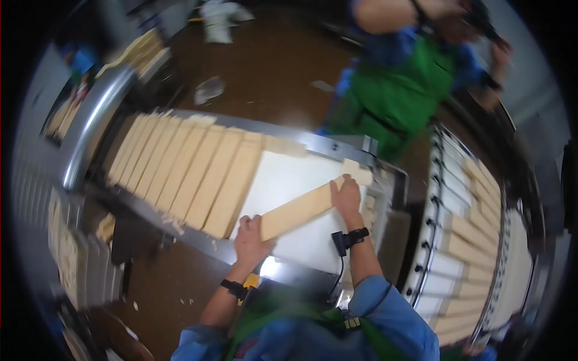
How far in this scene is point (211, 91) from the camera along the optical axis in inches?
63.94

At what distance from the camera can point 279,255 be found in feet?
1.86

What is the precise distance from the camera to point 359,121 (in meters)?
0.69

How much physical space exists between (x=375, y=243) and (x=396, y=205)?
748 millimetres

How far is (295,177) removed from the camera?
61.5 centimetres

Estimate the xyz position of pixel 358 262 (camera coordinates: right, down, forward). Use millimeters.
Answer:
(162, 195, 426)

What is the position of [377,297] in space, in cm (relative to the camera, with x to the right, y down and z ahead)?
(15.3, 20.7, 27.4)

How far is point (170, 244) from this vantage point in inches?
55.65

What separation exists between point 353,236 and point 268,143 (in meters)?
0.42

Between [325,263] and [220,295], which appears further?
[325,263]

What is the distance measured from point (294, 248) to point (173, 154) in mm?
595

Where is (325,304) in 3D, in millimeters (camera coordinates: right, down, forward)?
(108, 425, 562)

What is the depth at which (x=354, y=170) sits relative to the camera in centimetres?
62.3

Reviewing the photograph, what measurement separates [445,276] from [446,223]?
0.804 feet

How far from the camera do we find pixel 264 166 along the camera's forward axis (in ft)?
2.09

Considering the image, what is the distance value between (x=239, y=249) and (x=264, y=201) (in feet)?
0.60

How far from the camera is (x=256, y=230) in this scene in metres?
0.51

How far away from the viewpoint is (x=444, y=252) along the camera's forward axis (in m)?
0.55

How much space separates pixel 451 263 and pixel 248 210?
903 mm
